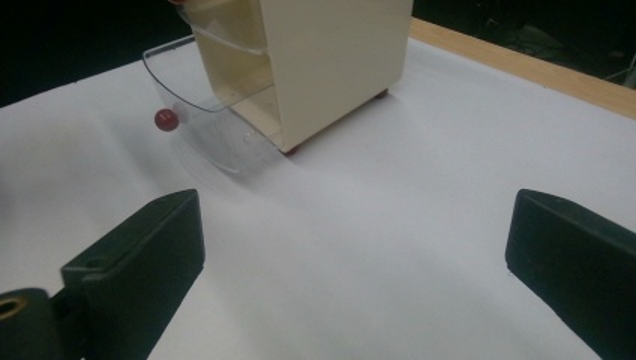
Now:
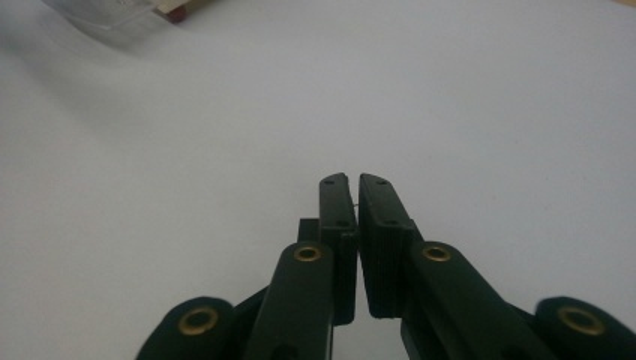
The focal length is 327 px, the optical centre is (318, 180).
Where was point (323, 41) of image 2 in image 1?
[431, 192]
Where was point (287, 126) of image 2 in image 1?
[400, 299]
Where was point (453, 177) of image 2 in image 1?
out of view
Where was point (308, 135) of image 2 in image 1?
[422, 315]
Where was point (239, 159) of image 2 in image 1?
[352, 336]
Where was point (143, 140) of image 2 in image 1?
[258, 294]
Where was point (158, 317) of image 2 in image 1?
out of view
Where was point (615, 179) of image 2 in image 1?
out of view
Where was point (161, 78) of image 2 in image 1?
[275, 220]
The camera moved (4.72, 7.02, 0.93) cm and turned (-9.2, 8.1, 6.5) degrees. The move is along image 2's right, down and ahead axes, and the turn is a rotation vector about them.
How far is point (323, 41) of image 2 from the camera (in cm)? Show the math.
In image 1: (431, 192)
Lens distortion: small
With the camera's turn undone = (431, 192) rotated by (9.2, -8.1, -6.5) degrees = (380, 130)
Shift in y = 130 − 41 = 89 px
Pixels from centre = 130 − 180 = -50 px
Depth = (focal length × move down − pixels from centre × move ahead) ÷ shift = (327 × 7.02 − (-50) × 0.93) ÷ 89 = (2295.54 − (-46.5)) ÷ 89 = 2342.04 ÷ 89 = 26.3 cm
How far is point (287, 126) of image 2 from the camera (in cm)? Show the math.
In image 1: (400, 299)
Lens distortion: small
With the camera's turn undone = (400, 299) rotated by (9.2, -8.1, -6.5) degrees = (359, 233)
Shift in y = 233 − 126 = 107 px
Pixels from centre = 233 − 180 = 53 px
Depth = (focal length × move down − pixels from centre × move ahead) ÷ shift = (327 × 7.02 − 53 × 0.93) ÷ 107 = (2295.54 − 49.29) ÷ 107 = 2246.25 ÷ 107 = 21.0 cm
